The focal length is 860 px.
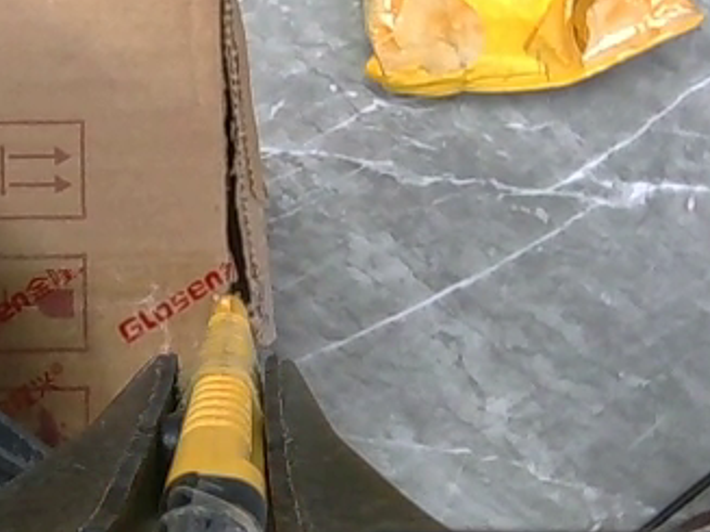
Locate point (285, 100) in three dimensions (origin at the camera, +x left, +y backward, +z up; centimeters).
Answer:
(3.8, -45.3, 8.7)

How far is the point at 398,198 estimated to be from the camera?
1.524ft

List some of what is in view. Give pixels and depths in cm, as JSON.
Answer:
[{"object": "yellow utility knife", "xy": [218, 411], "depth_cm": 11.1}, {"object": "box", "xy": [7, 148], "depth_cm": 18.0}]

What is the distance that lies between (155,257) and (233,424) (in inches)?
3.34

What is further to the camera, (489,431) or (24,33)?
(489,431)

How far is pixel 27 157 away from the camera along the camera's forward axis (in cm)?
18.0

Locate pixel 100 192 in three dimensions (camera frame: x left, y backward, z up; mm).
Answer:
(56, -184, 16)

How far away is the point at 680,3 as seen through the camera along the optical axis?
43.7 centimetres

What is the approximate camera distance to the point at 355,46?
45.9 centimetres

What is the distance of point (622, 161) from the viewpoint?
485mm

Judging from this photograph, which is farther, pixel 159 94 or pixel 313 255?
pixel 313 255

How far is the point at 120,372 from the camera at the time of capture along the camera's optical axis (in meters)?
0.180

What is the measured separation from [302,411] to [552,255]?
0.380 meters

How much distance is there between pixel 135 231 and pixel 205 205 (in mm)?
17

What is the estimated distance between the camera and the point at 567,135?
480 millimetres

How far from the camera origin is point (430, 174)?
1.532ft

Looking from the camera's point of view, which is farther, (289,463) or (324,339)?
(324,339)

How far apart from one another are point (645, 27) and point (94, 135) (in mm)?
339
